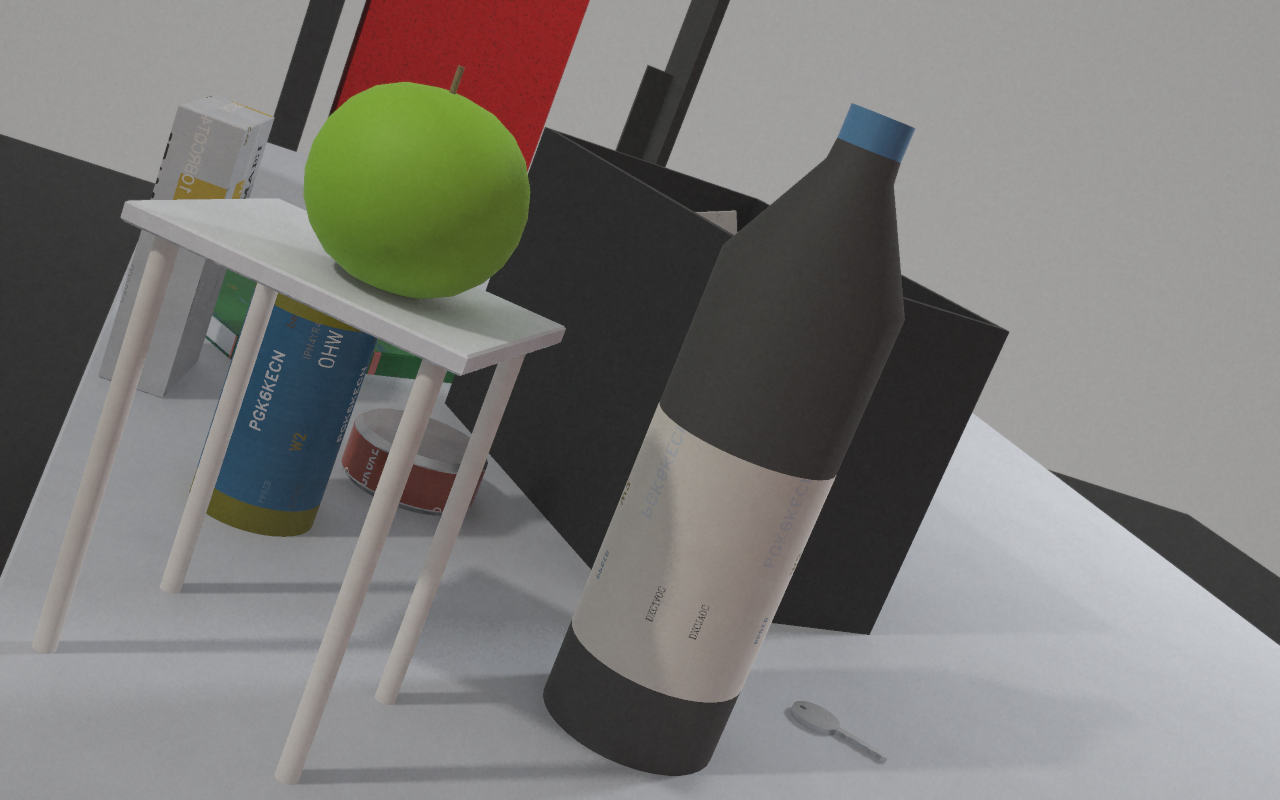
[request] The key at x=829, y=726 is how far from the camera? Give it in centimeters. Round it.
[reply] 76
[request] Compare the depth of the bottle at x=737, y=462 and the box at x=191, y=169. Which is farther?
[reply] box
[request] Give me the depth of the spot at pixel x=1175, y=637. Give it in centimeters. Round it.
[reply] 122
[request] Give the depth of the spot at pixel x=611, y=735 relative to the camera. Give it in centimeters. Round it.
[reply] 64
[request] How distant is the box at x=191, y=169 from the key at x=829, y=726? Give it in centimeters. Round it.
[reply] 48
